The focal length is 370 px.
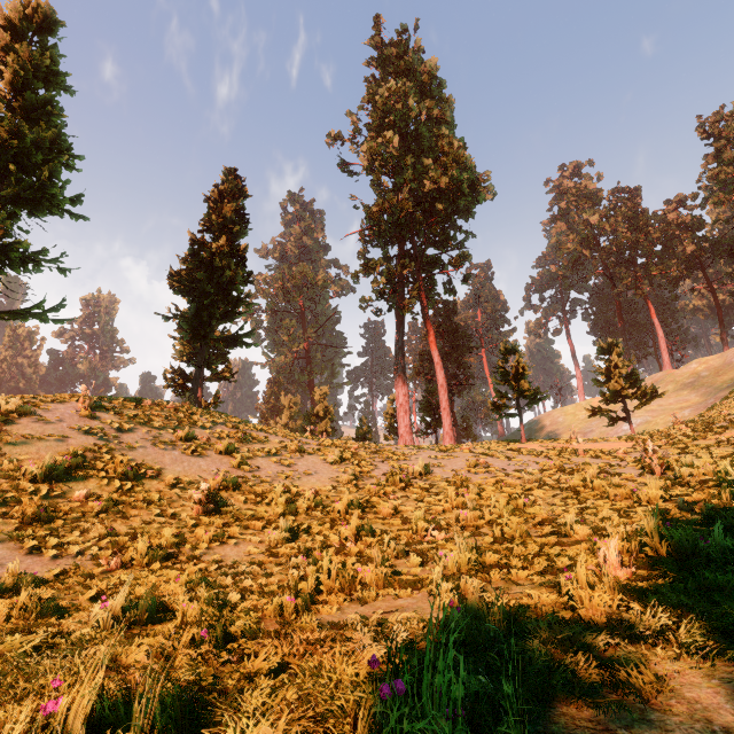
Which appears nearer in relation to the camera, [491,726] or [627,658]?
[491,726]

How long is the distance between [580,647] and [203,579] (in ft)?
14.2

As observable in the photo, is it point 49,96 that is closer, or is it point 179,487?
point 179,487

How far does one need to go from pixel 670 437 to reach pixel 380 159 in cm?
2758

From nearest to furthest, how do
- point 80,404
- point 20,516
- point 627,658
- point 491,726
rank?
point 491,726, point 627,658, point 20,516, point 80,404

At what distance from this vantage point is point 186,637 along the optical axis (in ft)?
8.99

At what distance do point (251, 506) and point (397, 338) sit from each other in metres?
24.4

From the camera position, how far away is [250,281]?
22.5 meters

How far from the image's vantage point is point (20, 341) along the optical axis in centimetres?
7906

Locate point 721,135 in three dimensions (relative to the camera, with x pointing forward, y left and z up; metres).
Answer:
(46.44, -44.91, 29.24)

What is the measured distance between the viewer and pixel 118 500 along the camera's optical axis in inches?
318

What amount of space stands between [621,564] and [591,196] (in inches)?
2924

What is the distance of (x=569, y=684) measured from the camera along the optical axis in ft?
6.46

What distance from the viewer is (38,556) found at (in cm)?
568

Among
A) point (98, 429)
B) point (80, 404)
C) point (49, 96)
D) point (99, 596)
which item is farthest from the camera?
point (49, 96)

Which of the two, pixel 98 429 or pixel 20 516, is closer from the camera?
pixel 20 516

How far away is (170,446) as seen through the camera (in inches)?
434

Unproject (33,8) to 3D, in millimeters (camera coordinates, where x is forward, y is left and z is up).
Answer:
(14859, 13490, 14511)

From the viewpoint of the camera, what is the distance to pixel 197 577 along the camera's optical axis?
5.04m

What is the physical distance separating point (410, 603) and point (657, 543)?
2561mm

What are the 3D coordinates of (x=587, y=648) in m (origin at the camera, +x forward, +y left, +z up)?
(2.24, -1.35, -1.72)

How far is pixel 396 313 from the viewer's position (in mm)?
32781

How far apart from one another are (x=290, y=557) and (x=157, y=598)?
2.12 metres
